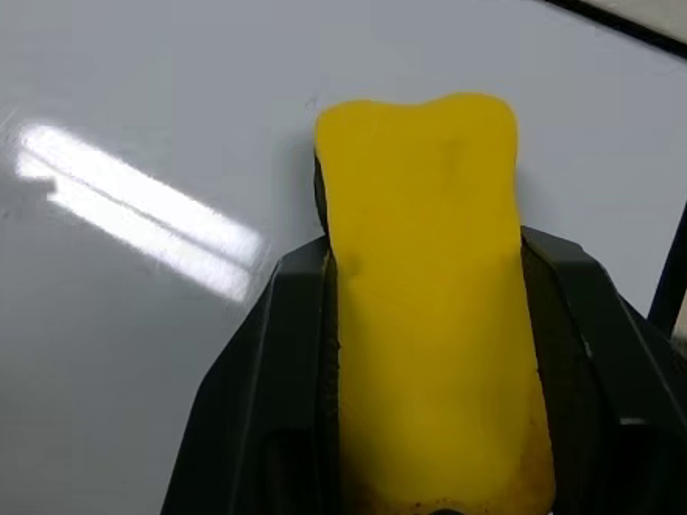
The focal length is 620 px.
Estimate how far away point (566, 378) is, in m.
0.075
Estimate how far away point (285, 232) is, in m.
0.114
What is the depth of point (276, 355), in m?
0.069
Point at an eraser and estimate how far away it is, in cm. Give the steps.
Position in the image: (429, 294)
Endpoints: (420, 104), (450, 510)
Apparent size = √((450 − 420)² + (510 − 104)²) = 407 px
Actual size ≈ 6.3 cm
Depth = focal length × actual size / apparent size = 620 × 6.3 / 407 = 9.6 cm
